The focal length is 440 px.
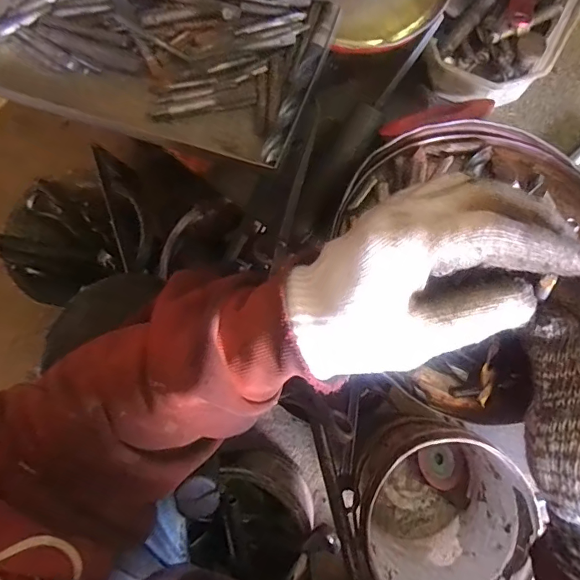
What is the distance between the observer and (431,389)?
295mm

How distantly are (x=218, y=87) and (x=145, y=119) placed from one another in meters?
0.06

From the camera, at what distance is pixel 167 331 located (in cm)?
28.0

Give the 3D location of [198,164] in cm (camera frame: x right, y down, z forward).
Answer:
(-7.1, -10.2, 35.8)

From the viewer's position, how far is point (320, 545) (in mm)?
484

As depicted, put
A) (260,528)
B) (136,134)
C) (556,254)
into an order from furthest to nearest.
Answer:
(260,528)
(136,134)
(556,254)

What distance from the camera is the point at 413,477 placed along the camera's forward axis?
0.67 meters

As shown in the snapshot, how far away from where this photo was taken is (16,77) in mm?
338

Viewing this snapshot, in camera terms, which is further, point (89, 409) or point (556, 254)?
point (89, 409)

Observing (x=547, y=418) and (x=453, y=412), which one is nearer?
(x=547, y=418)

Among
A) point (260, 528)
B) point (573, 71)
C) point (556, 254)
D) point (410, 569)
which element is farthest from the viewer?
point (260, 528)

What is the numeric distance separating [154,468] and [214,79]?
0.27 m

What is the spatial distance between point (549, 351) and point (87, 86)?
35.9cm

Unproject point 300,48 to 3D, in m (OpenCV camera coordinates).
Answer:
(0.009, -0.192, 0.335)

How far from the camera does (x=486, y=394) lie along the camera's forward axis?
27.4cm

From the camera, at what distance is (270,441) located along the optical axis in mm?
707

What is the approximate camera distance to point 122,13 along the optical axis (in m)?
0.34

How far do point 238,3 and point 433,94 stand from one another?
20.0cm

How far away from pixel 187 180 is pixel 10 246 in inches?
10.74

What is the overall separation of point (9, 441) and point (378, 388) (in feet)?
1.48

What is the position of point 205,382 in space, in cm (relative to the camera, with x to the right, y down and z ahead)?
(-4.2, 4.7, 24.4)

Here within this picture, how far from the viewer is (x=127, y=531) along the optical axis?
30.0cm
